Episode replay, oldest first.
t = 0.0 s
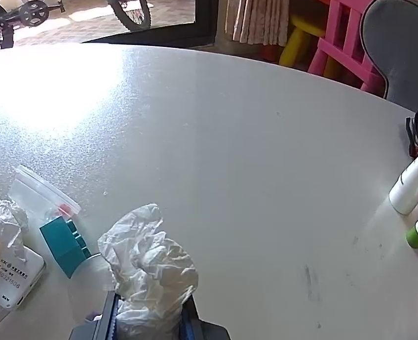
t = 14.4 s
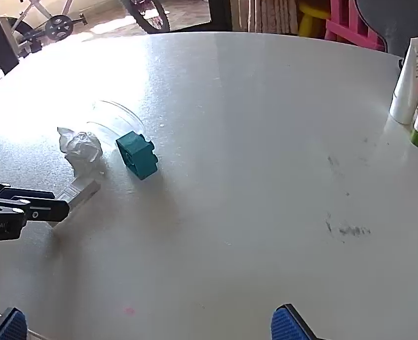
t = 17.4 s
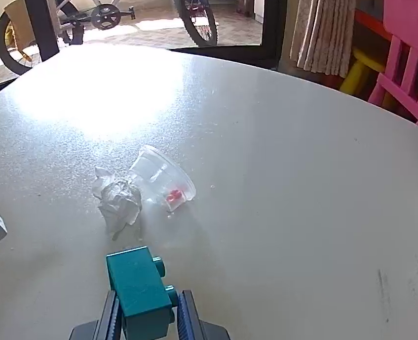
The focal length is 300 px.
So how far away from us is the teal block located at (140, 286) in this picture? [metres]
0.111 metres.

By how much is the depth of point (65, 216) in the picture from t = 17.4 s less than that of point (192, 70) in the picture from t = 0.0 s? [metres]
0.153 metres.

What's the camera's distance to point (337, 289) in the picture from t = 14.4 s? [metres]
0.187 metres.

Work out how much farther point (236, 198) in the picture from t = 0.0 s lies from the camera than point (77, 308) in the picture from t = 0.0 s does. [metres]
0.080 metres.

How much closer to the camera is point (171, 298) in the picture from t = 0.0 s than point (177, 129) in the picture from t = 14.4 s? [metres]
0.226 metres.

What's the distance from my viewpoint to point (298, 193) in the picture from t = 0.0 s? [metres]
0.268 metres.

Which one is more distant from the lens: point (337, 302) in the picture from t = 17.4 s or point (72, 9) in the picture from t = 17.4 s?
Point (72, 9) in the picture from t = 17.4 s.

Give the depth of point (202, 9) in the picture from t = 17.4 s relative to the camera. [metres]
1.570 metres.

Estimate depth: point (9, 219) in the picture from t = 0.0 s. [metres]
0.187 metres.

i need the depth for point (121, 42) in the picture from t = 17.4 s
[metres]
1.856 metres.

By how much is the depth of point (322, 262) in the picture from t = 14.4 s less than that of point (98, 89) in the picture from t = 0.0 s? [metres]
0.163 metres.

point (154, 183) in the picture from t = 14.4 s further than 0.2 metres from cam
Yes.

